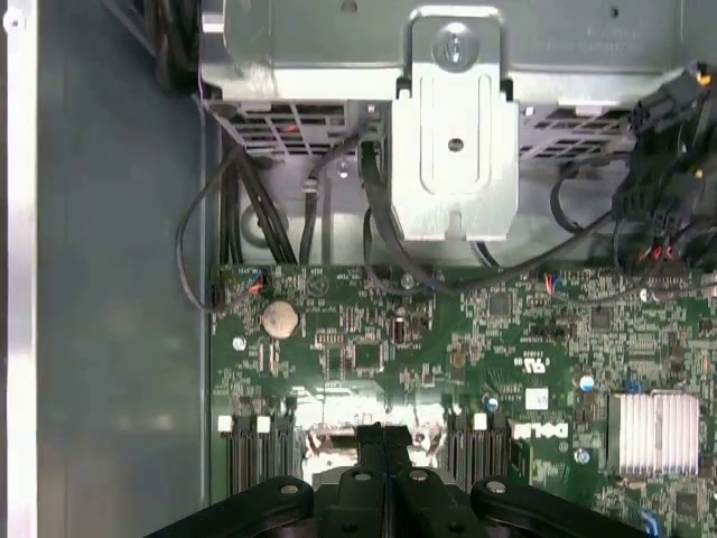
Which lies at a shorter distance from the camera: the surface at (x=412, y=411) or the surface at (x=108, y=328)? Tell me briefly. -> I'd say the surface at (x=108, y=328).
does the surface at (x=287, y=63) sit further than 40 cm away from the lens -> Nope.
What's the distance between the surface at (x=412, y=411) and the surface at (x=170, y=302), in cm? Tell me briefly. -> Best guess: 14 cm.
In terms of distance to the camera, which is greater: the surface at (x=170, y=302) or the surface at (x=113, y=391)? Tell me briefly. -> I think the surface at (x=170, y=302).
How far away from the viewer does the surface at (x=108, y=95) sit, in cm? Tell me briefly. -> It's about 15 cm away.
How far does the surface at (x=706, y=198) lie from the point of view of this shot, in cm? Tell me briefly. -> Roughly 17 cm.
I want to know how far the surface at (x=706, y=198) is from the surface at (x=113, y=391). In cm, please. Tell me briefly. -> It comes to 23 cm.
